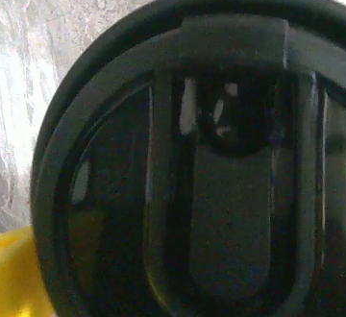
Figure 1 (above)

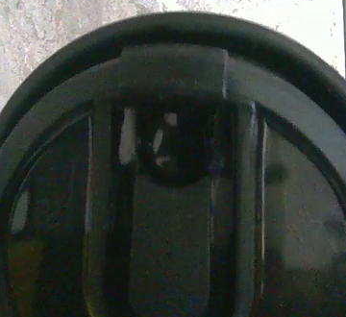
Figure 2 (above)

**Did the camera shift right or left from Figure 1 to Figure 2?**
right

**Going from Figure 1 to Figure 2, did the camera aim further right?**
yes

